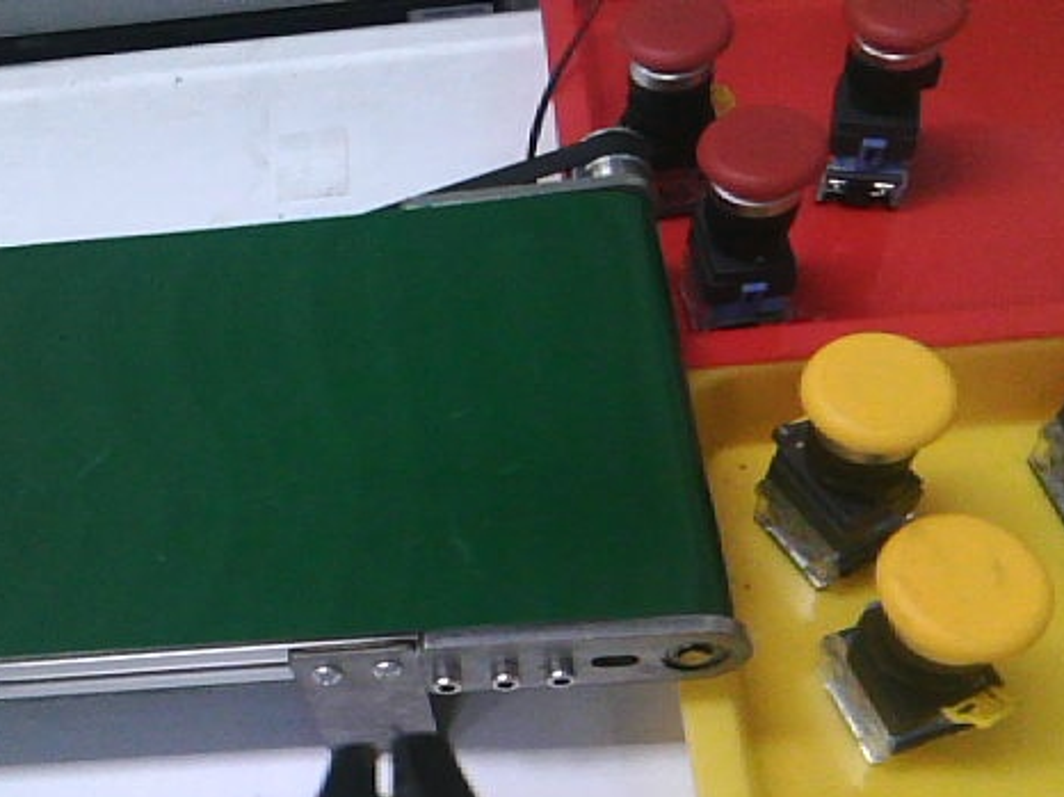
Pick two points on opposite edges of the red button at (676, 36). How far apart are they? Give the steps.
True size ≈ 3.4 cm
Opposite edges: (622, 36), (729, 36)
Size in pixels = 729 - 622 = 107 px
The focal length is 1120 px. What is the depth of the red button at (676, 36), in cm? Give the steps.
Depth = focal length · true size / size in pixels = 1120 · 3.4 / 107 = 35.6 cm
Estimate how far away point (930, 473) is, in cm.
36.5
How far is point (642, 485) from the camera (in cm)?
29.4
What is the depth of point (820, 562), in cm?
33.7
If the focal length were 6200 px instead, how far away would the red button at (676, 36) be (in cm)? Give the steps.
Depth = focal length · true size / size in pixels = 6200 · 3.4 / 107 = 197.0 cm
